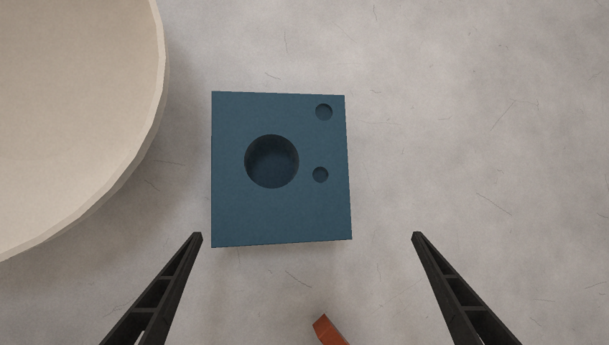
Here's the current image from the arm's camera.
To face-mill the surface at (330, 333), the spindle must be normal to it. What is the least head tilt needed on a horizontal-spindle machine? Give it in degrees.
88 degrees
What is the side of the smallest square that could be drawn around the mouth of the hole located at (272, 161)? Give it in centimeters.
3 cm
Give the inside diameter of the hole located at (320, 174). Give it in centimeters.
1 cm
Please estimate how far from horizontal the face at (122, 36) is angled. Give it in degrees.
39 degrees
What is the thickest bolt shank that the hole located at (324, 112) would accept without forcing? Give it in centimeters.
1 cm
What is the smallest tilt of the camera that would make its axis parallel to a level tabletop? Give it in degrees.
79 degrees
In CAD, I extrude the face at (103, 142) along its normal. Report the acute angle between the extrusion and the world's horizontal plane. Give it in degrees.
79 degrees
